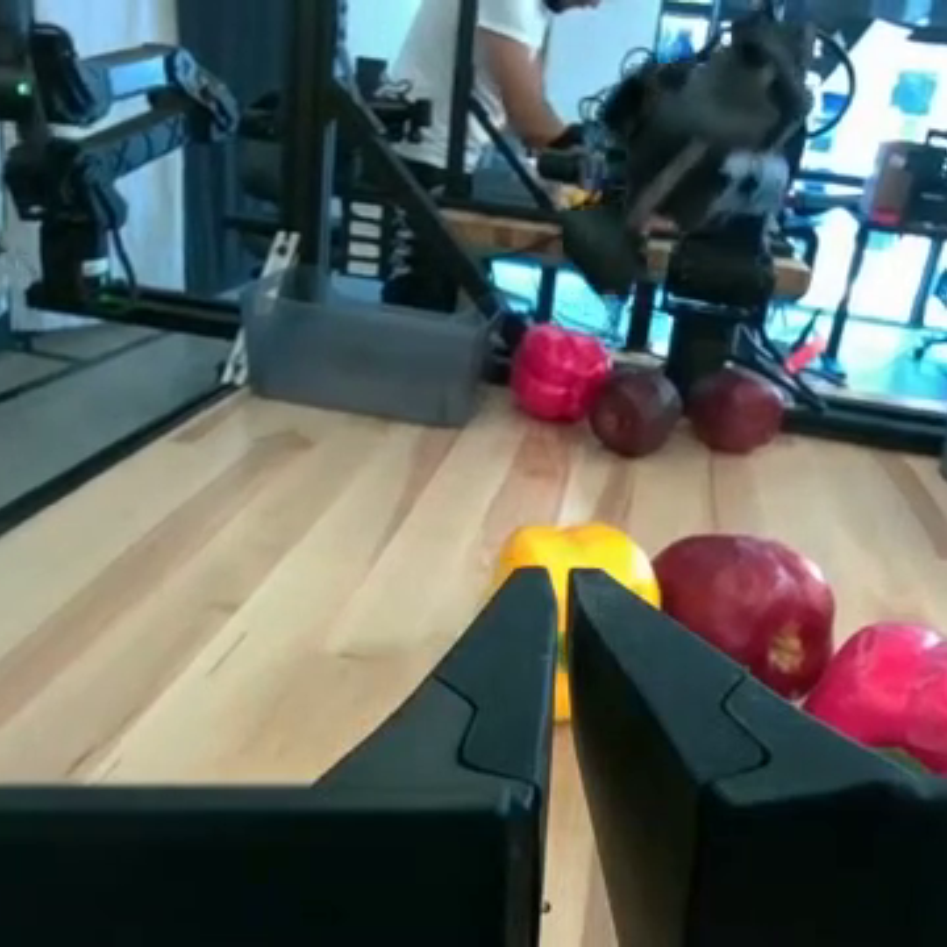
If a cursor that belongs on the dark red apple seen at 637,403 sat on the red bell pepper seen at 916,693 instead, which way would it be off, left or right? right
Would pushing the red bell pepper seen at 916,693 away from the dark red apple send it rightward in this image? yes
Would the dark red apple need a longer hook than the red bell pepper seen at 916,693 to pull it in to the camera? yes
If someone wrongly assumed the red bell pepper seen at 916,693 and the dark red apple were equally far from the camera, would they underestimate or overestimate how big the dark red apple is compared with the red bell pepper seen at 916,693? underestimate
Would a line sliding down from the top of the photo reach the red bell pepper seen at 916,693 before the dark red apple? no
